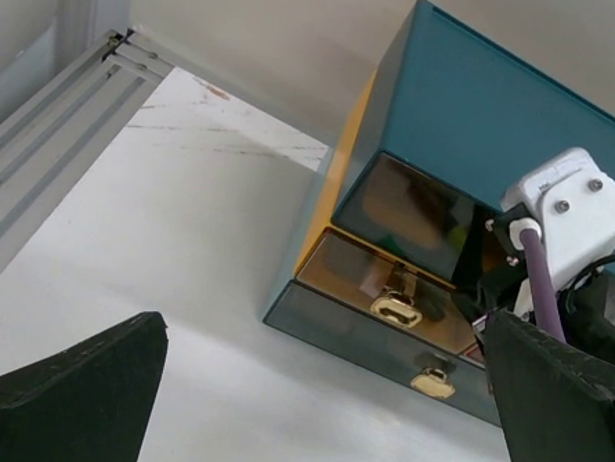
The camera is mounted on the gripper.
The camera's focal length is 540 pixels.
**If you stretched a string from the box at (518, 104) straight to the spot at pixel (536, 382), how long would it be?**
~38.5 cm.

**Can you tell how far the box at (518, 104) is from the camera?**
~44.3 cm.

**Of the spot at pixel (536, 382) and the spot at pixel (333, 54), which sits deeper in the scene?**
The spot at pixel (333, 54).

**What's nearer the camera in this picture, the spot at pixel (286, 194) or the spot at pixel (330, 313)?**
The spot at pixel (330, 313).

**Depth reading at the spot at pixel (456, 29)?**
~47.5 cm.

**What's the camera depth reading for the spot at pixel (413, 375)?**
~49.0 cm.

